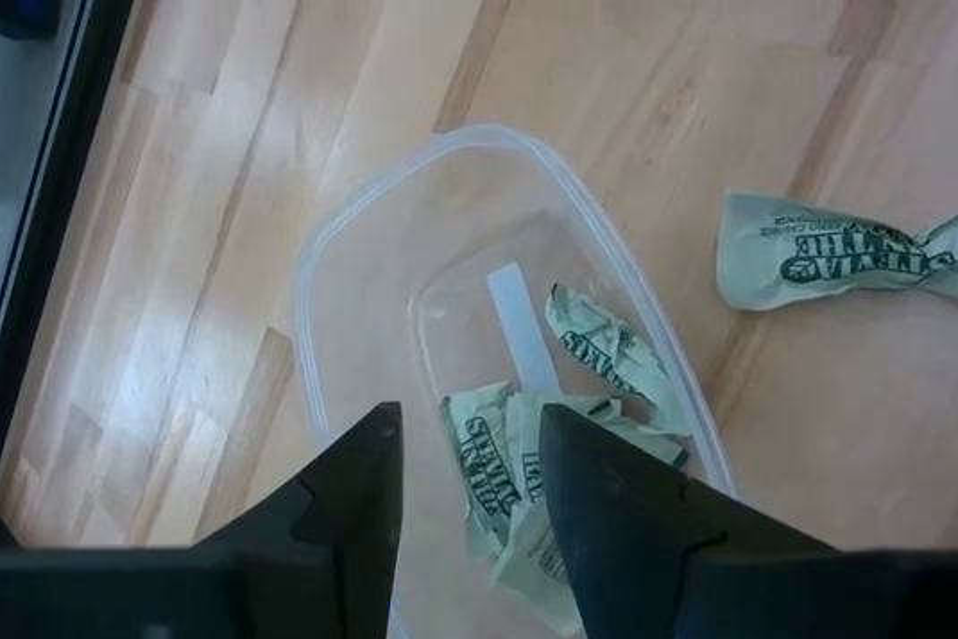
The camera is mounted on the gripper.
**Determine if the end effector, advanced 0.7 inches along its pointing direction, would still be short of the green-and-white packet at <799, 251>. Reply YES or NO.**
YES

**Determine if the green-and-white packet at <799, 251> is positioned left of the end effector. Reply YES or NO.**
NO

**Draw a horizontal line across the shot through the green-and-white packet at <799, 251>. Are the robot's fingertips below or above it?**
below

